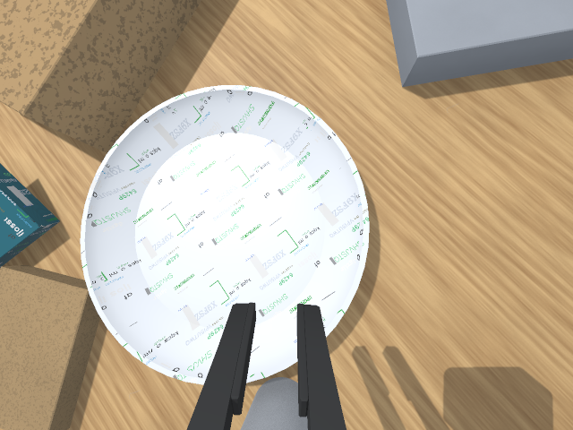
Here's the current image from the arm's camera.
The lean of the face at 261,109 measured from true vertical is 49 degrees.
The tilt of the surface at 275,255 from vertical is 90 degrees.
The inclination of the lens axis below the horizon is 80 degrees.
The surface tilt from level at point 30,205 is 90 degrees.
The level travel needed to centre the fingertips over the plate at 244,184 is 8 centimetres.
